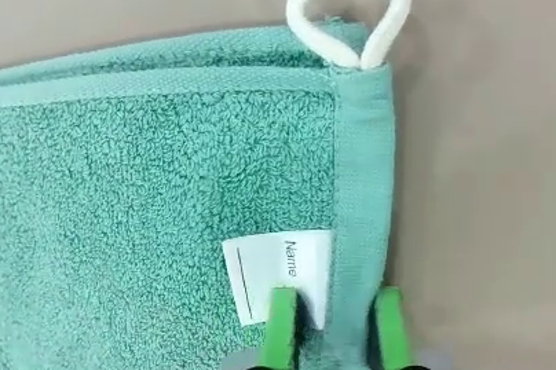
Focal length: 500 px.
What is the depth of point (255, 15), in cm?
13.8
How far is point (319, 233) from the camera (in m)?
0.136
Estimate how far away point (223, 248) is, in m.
0.141
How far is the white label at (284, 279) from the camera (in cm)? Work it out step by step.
Actual size ~ 2.9 cm
Endpoints: (230, 279), (328, 279)
Apparent size = 328 - 230 = 98 px
Distance from the camera = focal length * actual size / apparent size = 500 * 2.9 / 98 = 14.8 cm
